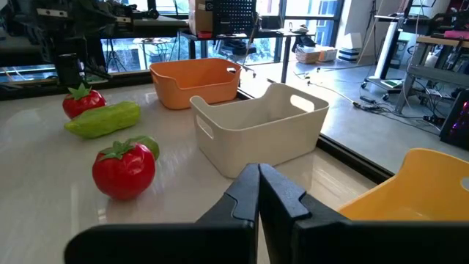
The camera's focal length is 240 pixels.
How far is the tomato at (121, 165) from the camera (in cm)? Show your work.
Physical span ≈ 6.3 cm
Endpoints: (109, 148), (140, 192)
Span in the image = √((140 − 109)² + (192 − 148)²) = 54 px
Distance from the camera = focal length × physical span ÷ span in the image = 240 × 6.3 ÷ 54 = 28.0 cm
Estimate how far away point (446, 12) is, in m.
2.495
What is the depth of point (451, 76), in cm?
228.2
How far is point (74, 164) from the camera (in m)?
0.348
